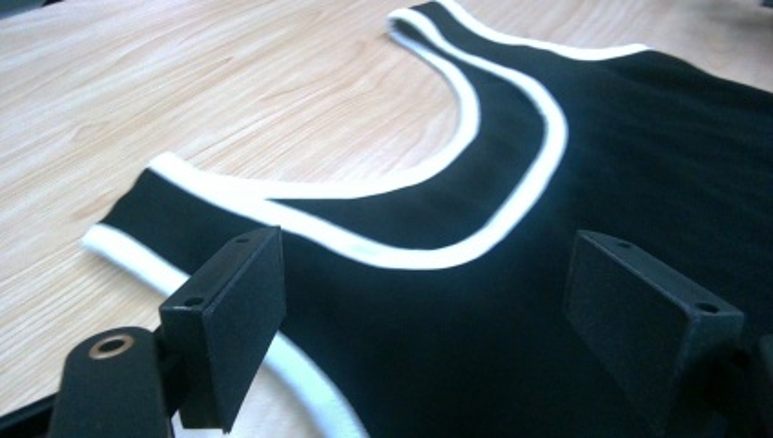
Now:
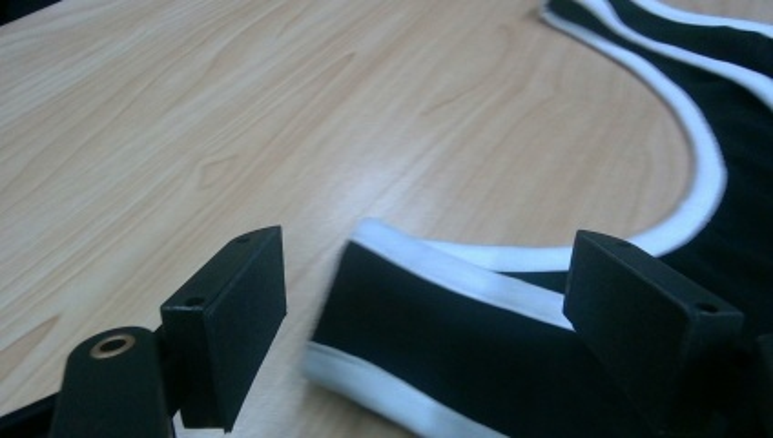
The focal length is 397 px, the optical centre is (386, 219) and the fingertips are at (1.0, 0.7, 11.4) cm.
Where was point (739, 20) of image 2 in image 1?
[540, 42]
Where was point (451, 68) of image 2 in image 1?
[302, 69]
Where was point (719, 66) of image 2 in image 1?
[505, 72]
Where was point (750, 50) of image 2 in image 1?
[535, 62]
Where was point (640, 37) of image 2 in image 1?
[456, 50]
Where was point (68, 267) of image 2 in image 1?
out of view
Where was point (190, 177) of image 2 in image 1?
[68, 134]
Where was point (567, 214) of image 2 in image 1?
[338, 166]
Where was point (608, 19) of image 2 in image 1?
[431, 36]
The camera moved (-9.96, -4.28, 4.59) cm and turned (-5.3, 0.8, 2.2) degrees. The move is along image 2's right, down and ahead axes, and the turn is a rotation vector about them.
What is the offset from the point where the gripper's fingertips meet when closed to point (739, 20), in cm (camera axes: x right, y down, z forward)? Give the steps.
Same point in image 1: (540, 42)
Lens distortion: small
Corrected for the turn = (540, 42) rotated by (5.3, -0.8, -2.2) degrees = (533, -9)
Shift in x = 533 - 739 = -206 px
Pixels from centre = 533 - 386 = 147 px
Depth = (focal length * move right - pixels from centre * move ahead) / shift = (397 * (-9.96) - 147 * 4.59) / (-206) = (-3954.12 - 674.73) / (-206) = -4628.85 / (-206) = 22.5 cm
Right of the camera = (x - centre x) * depth / focal length = (739 - 386) * 22.5 / 397 = 20.0 cm
Down from the camera = (y - centre y) * depth / focal length = (20 - 219) * 22.5 / 397 = -11.3 cm
Offset = (right, down, depth) - fingertips = (20.0, -11.3, 22.5) - (1.0, 0.7, 11.4) = (19.0, -12.0, 11.1) cm
Between the fingers? no
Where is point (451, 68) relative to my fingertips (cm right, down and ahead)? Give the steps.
Same point in image 1: (302, 69)
Lens distortion: small
Corrected for the turn = (302, 69) rotated by (5.3, -0.8, -2.2) degrees = (286, 28)
Shift in x = 286 - 451 = -165 px
Pixels from centre = 286 - 386 = -100 px
Depth = (focal length * move right - pixels from centre * move ahead) / shift = (397 * (-9.96) - (-100) * 4.59) / (-165) = (-3954.12 - (-459)) / (-165) = -3495.12 / (-165) = 21.2 cm
Right of the camera = (x - centre x) * depth / focal length = (451 - 386) * 21.2 / 397 = 3.5 cm
Down from the camera = (y - centre y) * depth / focal length = (68 - 219) * 21.2 / 397 = -8.1 cm
Offset = (right, down, depth) - fingertips = (3.5, -8.1, 21.2) - (1.0, 0.7, 11.4) = (2.5, -8.8, 9.8) cm
Between the fingers? no
